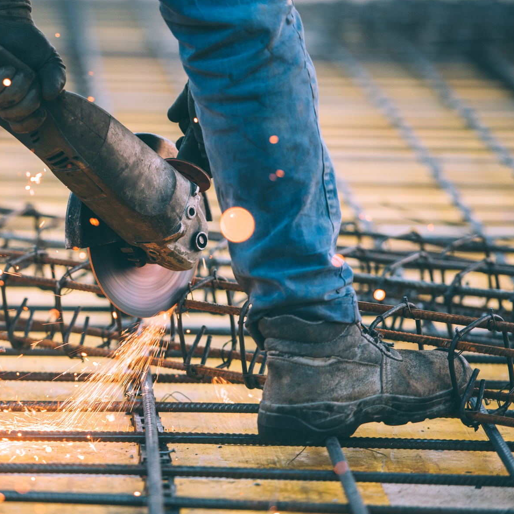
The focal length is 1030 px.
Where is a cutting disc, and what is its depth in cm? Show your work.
Location: (136, 282)
Endpoints: (90, 263), (177, 300)
Size in pixels = sqrt((177 - 90)^2 + (300 - 263)^2) = 95 px
Actual size: about 14.7 cm
Depth = focal length * actual size / size in pixels = 1030 * 14.7 / 95 = 159.4 cm
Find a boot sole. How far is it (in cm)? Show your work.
Location: (345, 416)
Endpoints: (257, 428), (453, 402)
Size in pixels = sqrt((453 - 257)^2 + (428 - 402)^2) = 198 px
Actual size: about 26.8 cm
Depth = focal length * actual size / size in pixels = 1030 * 26.8 / 198 = 139.4 cm
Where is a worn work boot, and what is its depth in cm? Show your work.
Location: (346, 382)
Endpoints: (267, 378), (466, 384)
Size in pixels = sqrt((466 - 267)^2 + (384 - 378)^2) = 199 px
Actual size: about 26.9 cm
Depth = focal length * actual size / size in pixels = 1030 * 26.9 / 199 = 139.2 cm
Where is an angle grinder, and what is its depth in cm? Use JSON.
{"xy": [103, 183], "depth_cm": 138.9}
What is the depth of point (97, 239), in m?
1.53
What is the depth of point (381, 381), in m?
1.40
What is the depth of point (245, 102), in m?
1.32
